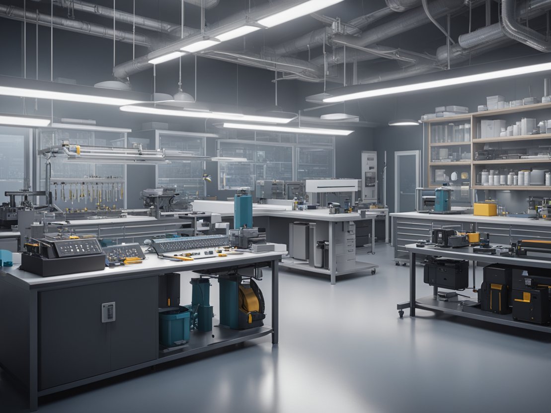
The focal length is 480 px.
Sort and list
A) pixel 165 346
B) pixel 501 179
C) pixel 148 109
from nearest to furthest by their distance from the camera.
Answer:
pixel 165 346 → pixel 148 109 → pixel 501 179

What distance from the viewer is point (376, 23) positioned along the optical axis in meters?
7.70

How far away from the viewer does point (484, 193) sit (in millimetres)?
8659

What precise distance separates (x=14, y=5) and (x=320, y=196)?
5.47 metres

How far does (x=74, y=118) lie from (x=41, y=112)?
0.49 m

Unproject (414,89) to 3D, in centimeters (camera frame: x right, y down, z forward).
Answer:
(131, -111, 457)

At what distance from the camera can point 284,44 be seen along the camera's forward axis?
7.71 meters

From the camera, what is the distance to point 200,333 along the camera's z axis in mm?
3921

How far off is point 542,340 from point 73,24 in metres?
6.58

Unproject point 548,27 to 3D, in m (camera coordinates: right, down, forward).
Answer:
(3.84, -2.53, 6.80)

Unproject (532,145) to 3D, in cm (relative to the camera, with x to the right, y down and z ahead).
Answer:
(423, -101, 795)

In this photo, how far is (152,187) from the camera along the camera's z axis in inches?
336

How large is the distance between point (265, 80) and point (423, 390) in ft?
27.5

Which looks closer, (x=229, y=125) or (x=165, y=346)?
(x=165, y=346)

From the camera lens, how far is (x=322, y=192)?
847cm

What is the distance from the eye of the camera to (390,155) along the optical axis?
37.4ft

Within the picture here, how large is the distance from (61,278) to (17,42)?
5.97m

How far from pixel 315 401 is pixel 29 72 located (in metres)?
6.86

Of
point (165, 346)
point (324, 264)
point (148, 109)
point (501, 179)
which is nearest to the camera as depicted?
point (165, 346)

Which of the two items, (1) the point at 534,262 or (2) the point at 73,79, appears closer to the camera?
(1) the point at 534,262

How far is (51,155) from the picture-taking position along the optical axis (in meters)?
5.95

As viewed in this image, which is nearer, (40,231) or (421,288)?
(40,231)

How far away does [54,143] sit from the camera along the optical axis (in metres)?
7.52
